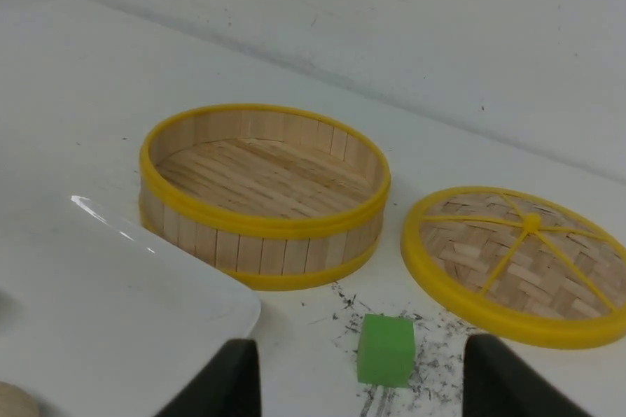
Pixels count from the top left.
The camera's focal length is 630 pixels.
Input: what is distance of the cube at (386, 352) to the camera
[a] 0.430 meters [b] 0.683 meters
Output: a
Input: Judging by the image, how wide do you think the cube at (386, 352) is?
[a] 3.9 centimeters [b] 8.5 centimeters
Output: a
